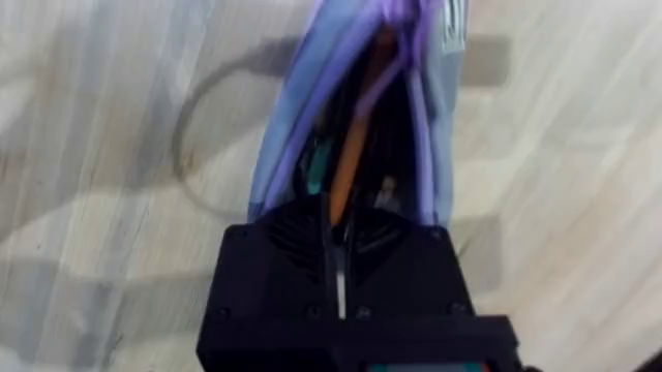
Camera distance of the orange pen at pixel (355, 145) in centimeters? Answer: 19.1
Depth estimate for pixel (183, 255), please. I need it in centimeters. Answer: 29.9
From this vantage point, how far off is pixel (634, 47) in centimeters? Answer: 23.3
